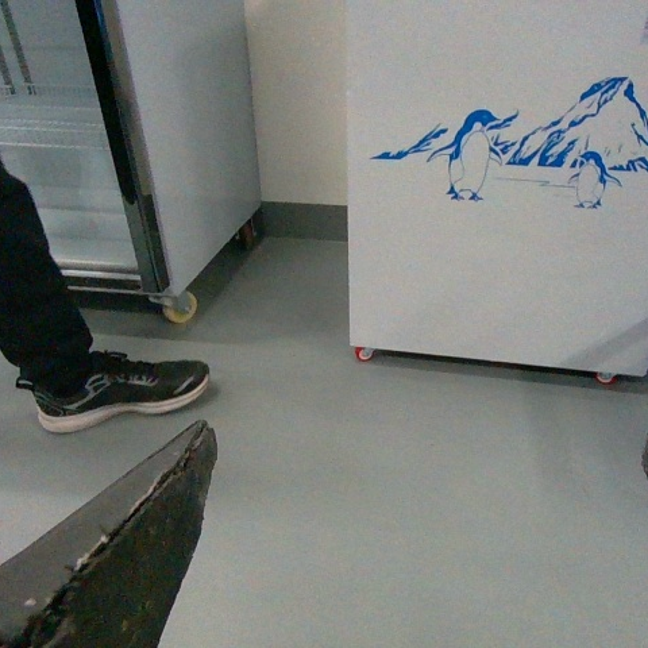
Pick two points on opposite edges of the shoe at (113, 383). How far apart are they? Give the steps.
True size ≈ 11.3 cm
Opposite edges: (107, 351), (120, 413)
Size in pixels = sqrt((120 - 107)^2 + (413 - 351)^2) = 63 px
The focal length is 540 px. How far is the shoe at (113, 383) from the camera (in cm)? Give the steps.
Depth = focal length * true size / size in pixels = 540 * 11.3 / 63 = 96.9 cm
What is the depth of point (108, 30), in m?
0.791
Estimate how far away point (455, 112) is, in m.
0.746
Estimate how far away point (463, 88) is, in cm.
72.9
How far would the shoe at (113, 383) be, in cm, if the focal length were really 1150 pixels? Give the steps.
Depth = focal length * true size / size in pixels = 1150 * 11.3 / 63 = 206.3 cm
